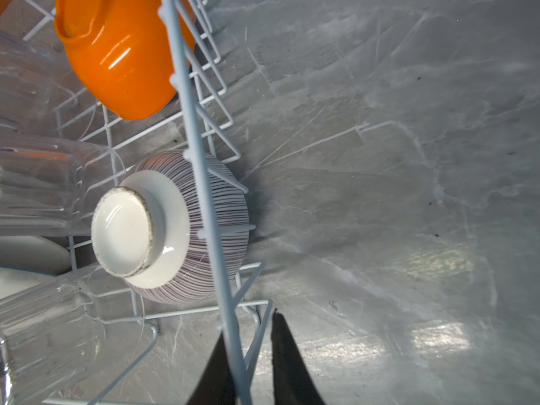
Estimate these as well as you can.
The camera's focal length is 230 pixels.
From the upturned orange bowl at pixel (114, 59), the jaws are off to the right as seen in the photo.
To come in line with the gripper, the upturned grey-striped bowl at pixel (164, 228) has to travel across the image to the right.
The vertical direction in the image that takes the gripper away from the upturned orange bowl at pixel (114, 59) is down.
